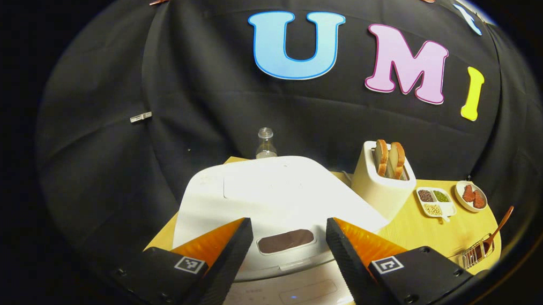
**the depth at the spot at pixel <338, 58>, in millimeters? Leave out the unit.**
439

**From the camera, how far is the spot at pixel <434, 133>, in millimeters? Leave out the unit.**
436

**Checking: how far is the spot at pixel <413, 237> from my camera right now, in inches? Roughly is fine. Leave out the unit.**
10

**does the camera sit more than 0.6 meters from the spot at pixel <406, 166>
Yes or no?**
No

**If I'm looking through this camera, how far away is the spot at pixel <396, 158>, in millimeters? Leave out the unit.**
299

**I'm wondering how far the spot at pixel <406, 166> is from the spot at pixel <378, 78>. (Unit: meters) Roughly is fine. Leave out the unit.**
0.34

